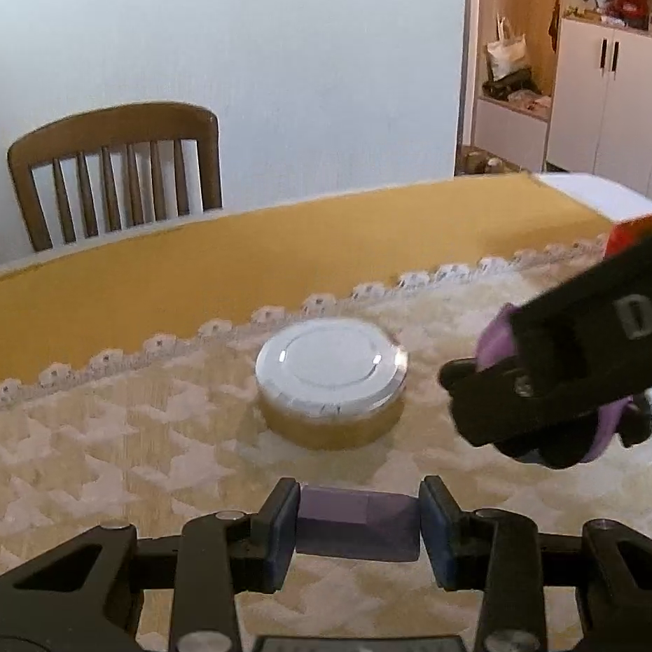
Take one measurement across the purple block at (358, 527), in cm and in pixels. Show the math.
True size ≈ 1.9 cm
Endpoints: (355, 558), (362, 491)
Apparent size = √((362 − 355)² + (558 − 491)²) = 67 px
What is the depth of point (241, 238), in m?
0.414
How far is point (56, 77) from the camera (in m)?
0.784
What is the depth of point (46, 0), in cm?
67.7
